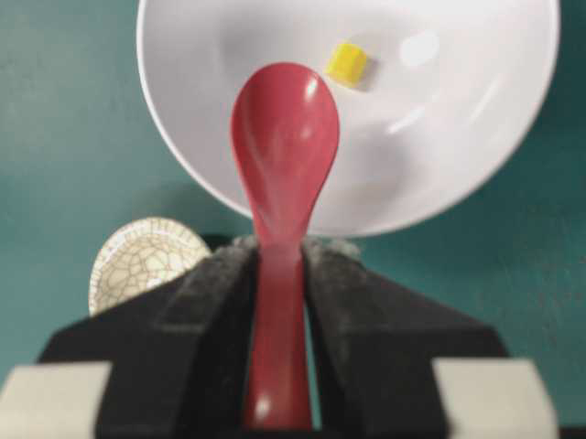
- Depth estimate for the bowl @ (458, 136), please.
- 23.6cm
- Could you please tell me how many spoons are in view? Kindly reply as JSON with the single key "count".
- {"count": 1}
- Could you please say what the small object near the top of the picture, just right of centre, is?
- It is a small yellow block.
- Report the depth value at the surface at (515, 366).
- 7.7cm
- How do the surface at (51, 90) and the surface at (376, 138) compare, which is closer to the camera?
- The surface at (376, 138)
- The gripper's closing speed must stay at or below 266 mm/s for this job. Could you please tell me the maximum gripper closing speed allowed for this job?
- 266 mm/s
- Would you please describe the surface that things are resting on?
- A dark green surface
